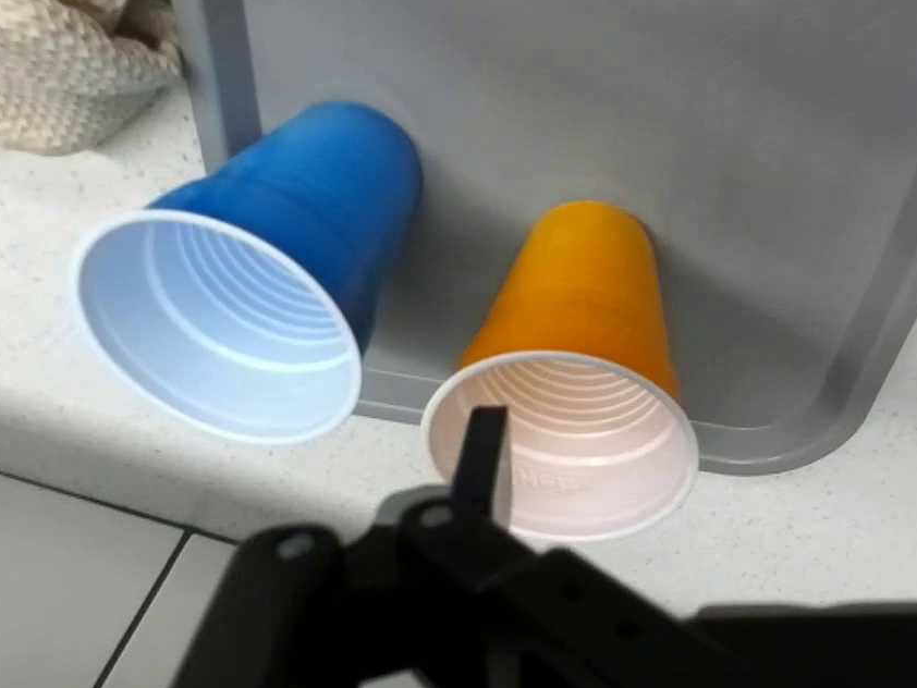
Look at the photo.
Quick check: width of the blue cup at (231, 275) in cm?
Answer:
11.6 centimeters
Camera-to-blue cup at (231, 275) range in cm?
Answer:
30.2 centimeters
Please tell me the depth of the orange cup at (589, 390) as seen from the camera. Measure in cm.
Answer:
30.6 centimeters
